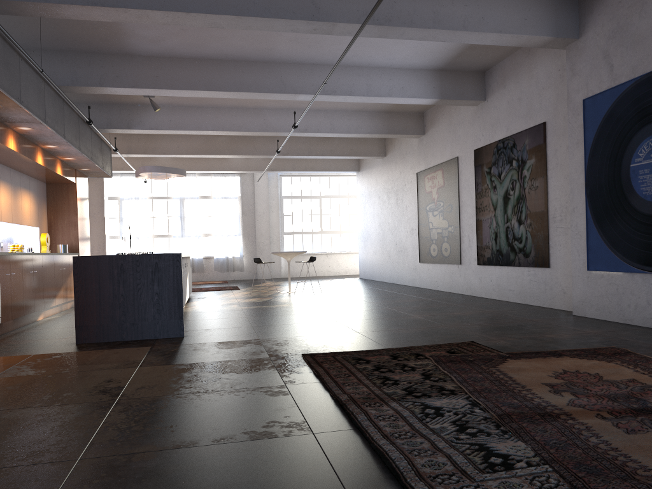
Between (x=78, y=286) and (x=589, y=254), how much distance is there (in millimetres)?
5980

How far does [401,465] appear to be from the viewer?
2.33 metres

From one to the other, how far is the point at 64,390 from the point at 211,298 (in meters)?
7.89

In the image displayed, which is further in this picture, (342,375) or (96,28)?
(96,28)

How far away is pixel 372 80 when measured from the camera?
937 centimetres

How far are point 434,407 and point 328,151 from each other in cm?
1254

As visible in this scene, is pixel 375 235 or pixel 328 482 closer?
pixel 328 482

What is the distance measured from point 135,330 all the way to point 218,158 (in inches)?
459

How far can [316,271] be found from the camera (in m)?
20.9

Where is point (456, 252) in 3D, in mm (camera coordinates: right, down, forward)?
(2126, -87, 11222)

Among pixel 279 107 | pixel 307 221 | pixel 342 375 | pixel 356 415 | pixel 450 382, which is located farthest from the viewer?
pixel 307 221

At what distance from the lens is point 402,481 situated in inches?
86.6

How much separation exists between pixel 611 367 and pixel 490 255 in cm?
595

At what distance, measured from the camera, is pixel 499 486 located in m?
2.12

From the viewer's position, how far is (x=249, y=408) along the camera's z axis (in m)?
3.38

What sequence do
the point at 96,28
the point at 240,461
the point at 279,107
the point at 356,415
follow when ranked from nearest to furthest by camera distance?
1. the point at 240,461
2. the point at 356,415
3. the point at 96,28
4. the point at 279,107

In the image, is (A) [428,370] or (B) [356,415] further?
(A) [428,370]

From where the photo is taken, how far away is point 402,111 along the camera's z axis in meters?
12.5

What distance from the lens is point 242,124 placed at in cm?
1174

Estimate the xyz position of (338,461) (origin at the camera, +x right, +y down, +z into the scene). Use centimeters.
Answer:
(-5, 90, 249)

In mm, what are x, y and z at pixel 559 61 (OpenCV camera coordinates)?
(2889, -2699, 7788)

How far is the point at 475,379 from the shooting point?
12.5 feet

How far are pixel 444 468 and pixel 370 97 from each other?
794cm
